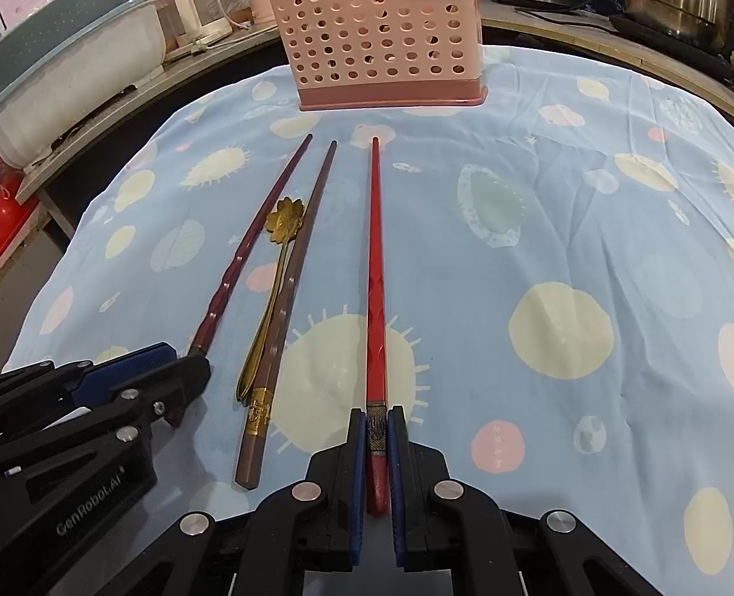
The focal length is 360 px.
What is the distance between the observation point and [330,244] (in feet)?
0.623

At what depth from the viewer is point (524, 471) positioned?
104 millimetres

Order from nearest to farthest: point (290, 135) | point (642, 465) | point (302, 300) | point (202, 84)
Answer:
1. point (642, 465)
2. point (302, 300)
3. point (290, 135)
4. point (202, 84)

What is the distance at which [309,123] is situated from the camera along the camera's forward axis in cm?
29.7

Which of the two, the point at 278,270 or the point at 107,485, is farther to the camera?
the point at 278,270

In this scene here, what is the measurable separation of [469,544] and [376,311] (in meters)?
0.107

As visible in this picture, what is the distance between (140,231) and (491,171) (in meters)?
0.263

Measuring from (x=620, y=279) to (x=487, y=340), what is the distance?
7.7cm

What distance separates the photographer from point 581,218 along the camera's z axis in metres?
0.170

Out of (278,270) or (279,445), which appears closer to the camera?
(279,445)

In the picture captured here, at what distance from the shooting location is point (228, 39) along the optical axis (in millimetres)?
611

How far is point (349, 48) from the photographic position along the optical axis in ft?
0.891

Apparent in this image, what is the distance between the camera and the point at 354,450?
0.307 ft

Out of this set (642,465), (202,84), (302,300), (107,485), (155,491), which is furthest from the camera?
(202,84)

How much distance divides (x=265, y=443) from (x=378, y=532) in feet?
0.179

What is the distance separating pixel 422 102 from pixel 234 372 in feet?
0.881

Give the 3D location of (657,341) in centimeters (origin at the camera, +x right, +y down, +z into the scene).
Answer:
(12.4, 1.5, 11.8)

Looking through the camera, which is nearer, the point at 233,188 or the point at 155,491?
the point at 155,491

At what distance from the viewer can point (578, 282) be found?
0.146 meters

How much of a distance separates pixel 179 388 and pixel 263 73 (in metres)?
0.467

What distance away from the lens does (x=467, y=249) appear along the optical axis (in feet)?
0.559

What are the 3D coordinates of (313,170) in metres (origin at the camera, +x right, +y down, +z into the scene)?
(-0.038, -0.090, 0.244)

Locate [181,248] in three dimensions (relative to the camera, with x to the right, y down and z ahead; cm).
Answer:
(-12.4, -3.5, 22.0)
